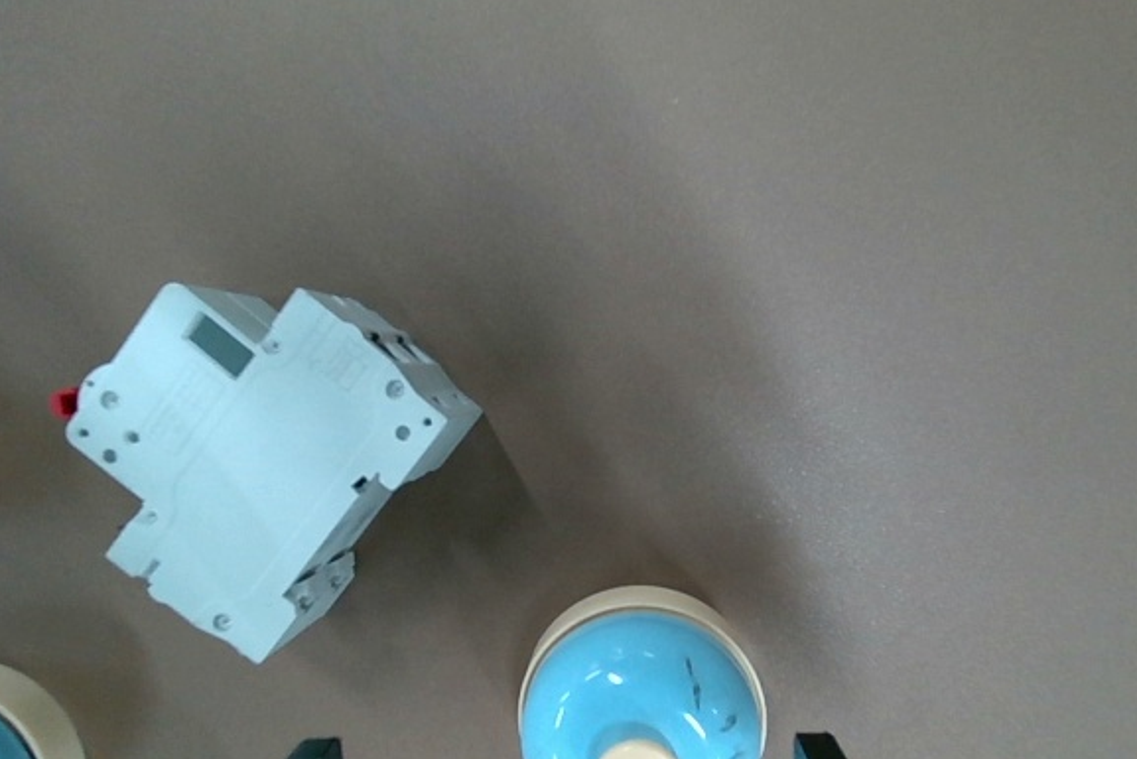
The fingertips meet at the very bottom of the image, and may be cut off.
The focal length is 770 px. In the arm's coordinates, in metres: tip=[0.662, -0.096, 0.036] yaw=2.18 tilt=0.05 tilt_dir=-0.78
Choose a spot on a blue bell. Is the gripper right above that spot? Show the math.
Blue bell: pixel (641, 744)
Where the gripper would land: (571, 735)
Gap right in the image ≈ 0.016 m
Gap up in the image ≈ 0.001 m
Image right, in the arm's axes = (cos(yaw), sin(yaw)) = (cos(2.18), sin(2.18)) = (-0.572, 0.820)
Image up, in the arm's axes = (-sin(yaw), cos(yaw)) = (-0.820, -0.572)
Move = gap right × image right + gap up × image up = 0.016 × (-0.572, 0.820) + 0.001 × (-0.820, -0.572) = (-0.010, 0.013) m
Goal = tip + move = (0.662, -0.096) + (-0.010, 0.013) = (0.652, -0.083) m
Length of the move = √((-0.010)² + 0.013²) = 0.016 m
Lined up (within 0.02 m)? 0.016 < 0.02, so yes
